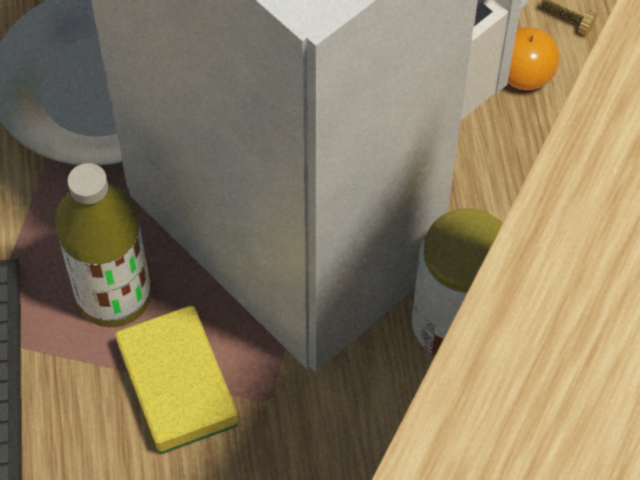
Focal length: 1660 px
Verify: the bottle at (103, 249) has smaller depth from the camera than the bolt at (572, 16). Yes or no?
Yes
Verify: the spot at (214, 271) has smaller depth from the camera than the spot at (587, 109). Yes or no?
No
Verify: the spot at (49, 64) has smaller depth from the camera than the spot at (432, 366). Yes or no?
No
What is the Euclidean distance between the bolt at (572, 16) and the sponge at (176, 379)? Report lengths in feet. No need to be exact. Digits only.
2
